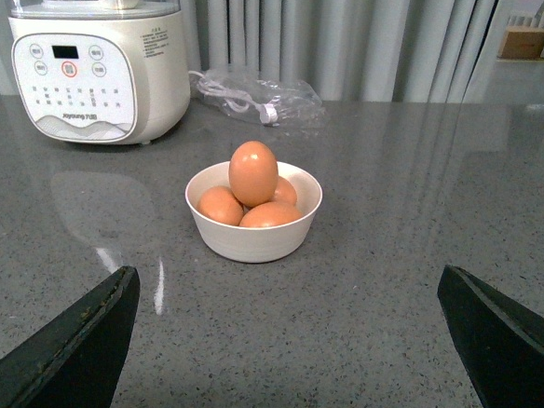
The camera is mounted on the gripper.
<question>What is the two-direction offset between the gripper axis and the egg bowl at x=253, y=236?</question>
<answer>Left: 6 mm, down: 96 mm.</answer>
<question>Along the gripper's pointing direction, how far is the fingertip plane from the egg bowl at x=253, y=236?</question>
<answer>Approximately 148 mm.</answer>
